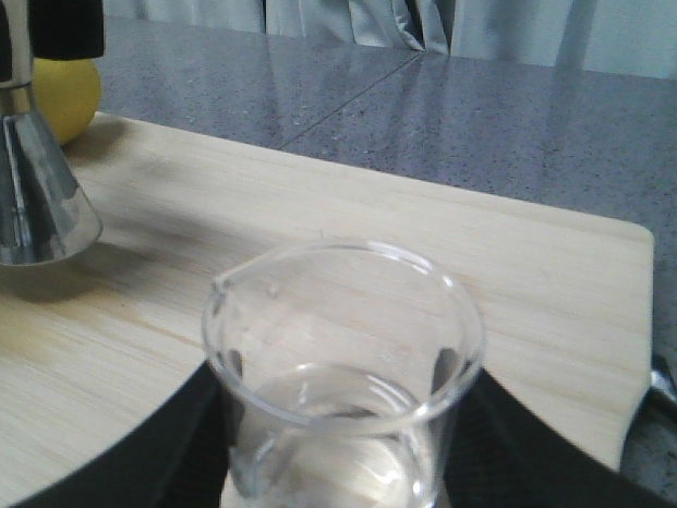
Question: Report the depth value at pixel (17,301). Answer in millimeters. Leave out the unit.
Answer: 190

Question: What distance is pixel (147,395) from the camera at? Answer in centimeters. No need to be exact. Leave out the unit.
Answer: 15

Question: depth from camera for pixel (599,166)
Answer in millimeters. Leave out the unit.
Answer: 326

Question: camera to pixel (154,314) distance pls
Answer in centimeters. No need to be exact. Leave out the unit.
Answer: 18

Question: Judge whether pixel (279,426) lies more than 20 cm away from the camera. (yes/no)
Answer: no

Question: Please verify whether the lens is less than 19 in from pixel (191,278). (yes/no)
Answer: yes

